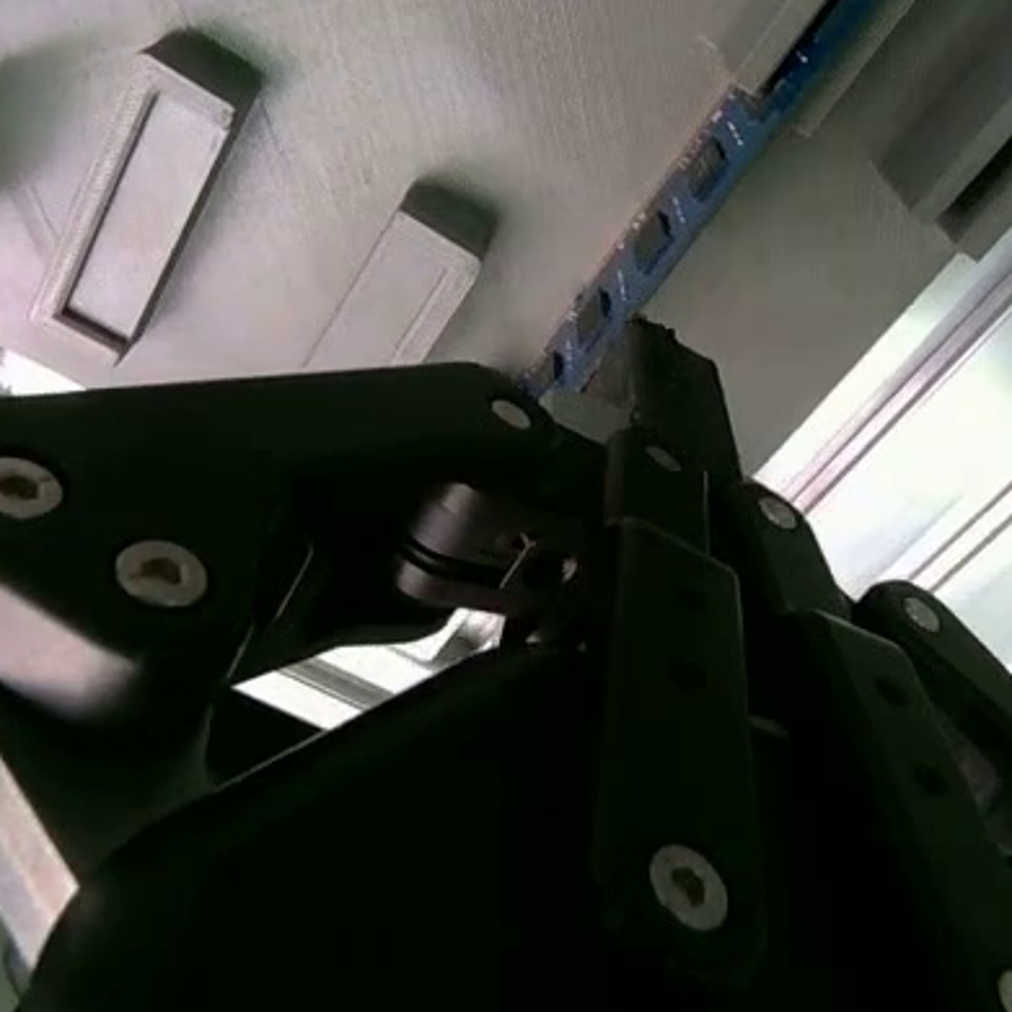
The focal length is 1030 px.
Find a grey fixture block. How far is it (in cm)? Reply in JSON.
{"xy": [187, 97], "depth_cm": 16.5}
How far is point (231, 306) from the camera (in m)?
0.197
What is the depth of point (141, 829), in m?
0.069
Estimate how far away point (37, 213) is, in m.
0.188
